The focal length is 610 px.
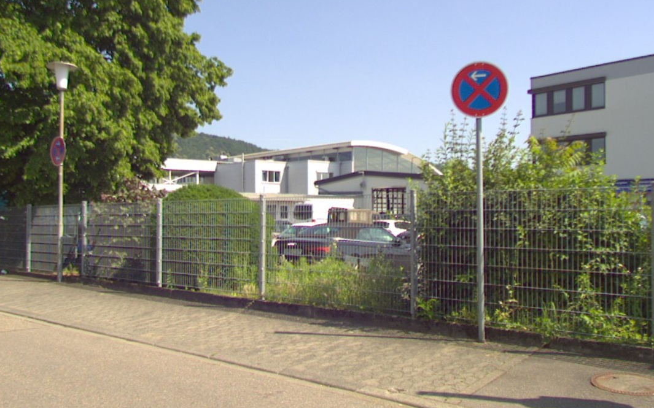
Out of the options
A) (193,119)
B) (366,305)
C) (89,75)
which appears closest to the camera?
(366,305)

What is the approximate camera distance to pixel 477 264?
7.35 meters

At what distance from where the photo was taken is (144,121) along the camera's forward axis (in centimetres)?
1581

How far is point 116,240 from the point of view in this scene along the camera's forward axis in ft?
38.9

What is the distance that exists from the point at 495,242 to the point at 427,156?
1397mm

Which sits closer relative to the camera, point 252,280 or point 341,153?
point 252,280

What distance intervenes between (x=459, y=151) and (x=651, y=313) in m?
2.64

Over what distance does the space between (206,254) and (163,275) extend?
922 millimetres

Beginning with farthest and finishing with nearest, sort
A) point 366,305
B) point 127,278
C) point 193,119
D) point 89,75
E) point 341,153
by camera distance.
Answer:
point 341,153
point 193,119
point 89,75
point 127,278
point 366,305

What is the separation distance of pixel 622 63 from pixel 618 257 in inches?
1476

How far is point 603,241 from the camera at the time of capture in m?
6.97

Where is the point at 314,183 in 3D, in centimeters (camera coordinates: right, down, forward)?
(-165, -239, 7444)

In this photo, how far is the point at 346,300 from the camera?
863 centimetres

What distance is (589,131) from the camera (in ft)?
136

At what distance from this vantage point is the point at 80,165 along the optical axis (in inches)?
572

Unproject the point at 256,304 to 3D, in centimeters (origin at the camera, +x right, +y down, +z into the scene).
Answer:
(-104, 141, 883)

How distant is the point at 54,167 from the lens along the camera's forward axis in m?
13.3

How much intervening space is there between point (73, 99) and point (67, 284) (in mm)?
4099

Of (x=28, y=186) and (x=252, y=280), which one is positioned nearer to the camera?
(x=252, y=280)

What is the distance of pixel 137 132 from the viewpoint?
1645 centimetres

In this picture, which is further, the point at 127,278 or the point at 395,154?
the point at 395,154

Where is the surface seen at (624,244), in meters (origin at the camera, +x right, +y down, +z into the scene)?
(3.18, 0.43, 6.91)

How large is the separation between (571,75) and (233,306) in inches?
1526
